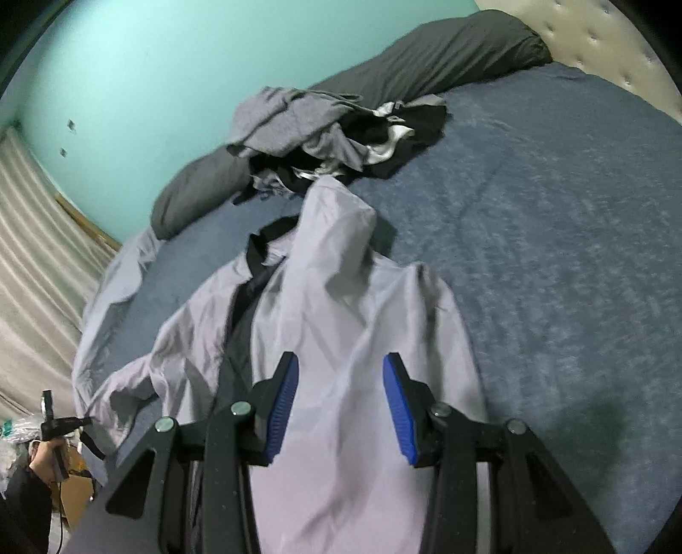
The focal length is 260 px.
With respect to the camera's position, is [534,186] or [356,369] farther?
[534,186]

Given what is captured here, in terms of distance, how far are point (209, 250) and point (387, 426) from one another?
0.679 metres

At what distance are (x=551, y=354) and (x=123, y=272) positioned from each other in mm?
1623

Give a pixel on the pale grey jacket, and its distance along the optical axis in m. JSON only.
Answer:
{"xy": [349, 324], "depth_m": 0.232}

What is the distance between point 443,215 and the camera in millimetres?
313

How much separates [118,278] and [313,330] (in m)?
1.425

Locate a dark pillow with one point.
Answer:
(426, 64)

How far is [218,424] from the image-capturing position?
2.56 inches

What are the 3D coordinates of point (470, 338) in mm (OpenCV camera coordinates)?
(114, 42, 212)

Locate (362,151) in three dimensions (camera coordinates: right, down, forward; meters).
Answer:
(0.035, -0.259, 0.435)

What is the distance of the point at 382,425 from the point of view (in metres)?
0.166

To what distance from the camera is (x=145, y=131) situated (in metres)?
0.860

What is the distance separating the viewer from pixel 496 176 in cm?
30.2

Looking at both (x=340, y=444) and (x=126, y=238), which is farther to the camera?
(x=126, y=238)

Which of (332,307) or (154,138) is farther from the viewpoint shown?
(154,138)

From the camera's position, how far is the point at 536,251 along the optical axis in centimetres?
21.6

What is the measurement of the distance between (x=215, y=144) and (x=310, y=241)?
1118mm

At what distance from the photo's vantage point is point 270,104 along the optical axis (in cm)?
43.5

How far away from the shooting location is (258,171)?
0.601 metres
